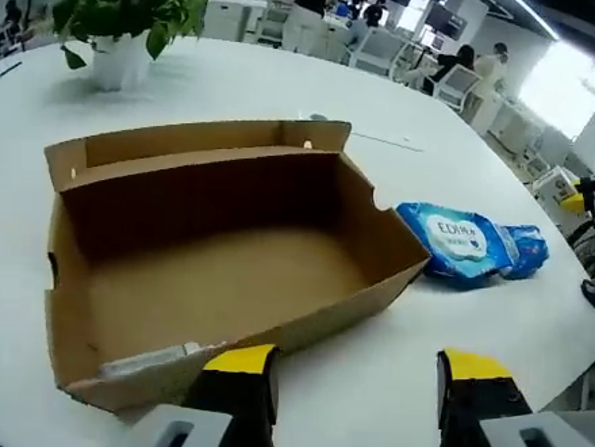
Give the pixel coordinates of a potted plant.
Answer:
(130, 8)

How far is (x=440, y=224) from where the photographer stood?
0.352 meters

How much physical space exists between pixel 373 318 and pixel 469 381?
0.211 m

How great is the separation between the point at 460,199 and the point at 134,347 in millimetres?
565

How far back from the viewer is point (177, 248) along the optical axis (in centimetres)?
27.4

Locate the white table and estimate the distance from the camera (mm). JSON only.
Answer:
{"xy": [360, 151], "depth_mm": 514}

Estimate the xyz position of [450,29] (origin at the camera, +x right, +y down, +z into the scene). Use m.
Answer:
(1.739, -2.428, 2.520)

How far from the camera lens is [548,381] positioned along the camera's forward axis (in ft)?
0.752

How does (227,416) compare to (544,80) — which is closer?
(227,416)

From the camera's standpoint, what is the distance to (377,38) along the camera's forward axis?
2.123 m

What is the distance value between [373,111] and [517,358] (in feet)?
2.137

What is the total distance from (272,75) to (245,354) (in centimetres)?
74.9

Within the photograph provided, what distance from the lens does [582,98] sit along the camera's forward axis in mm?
2320

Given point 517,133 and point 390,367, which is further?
point 517,133

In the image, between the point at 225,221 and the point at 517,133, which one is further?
the point at 517,133

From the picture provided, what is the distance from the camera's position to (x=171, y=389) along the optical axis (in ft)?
0.523

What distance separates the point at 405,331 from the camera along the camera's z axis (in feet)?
0.877

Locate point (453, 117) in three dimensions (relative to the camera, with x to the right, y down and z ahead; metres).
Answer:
(0.615, -0.438, 0.968)

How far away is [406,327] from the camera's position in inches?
10.68

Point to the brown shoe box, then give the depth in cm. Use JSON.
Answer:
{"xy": [225, 259], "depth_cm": 28.1}

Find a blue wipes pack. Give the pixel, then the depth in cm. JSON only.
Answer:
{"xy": [461, 245], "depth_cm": 33.3}
